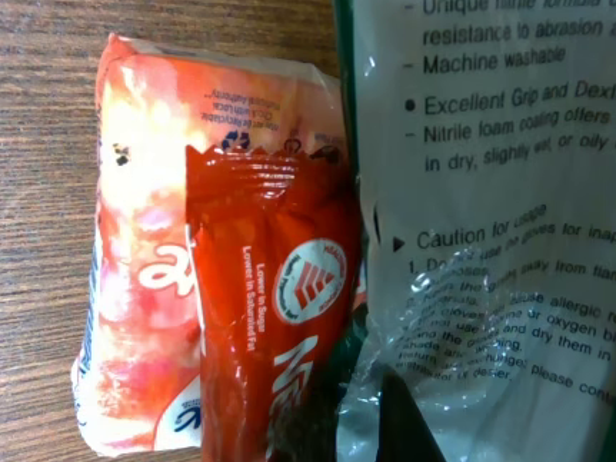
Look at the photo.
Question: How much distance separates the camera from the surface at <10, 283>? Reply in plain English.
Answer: About 96 mm from the camera.

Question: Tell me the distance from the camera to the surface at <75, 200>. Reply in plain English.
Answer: About 93 mm from the camera.

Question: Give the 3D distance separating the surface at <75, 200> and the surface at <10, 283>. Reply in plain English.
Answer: roughly 21 mm

